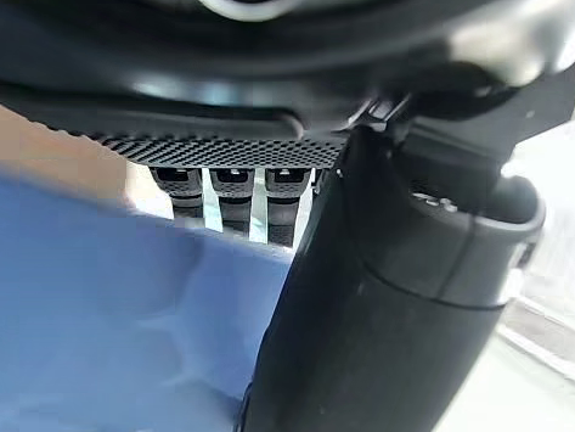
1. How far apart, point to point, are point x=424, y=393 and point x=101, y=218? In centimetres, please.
9
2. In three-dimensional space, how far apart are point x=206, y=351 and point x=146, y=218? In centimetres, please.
5
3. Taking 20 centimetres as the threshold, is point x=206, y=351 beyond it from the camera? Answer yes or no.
no
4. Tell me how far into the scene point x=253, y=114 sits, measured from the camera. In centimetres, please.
6
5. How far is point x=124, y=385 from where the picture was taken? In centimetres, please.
12
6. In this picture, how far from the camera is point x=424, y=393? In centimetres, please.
7
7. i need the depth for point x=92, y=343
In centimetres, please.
11
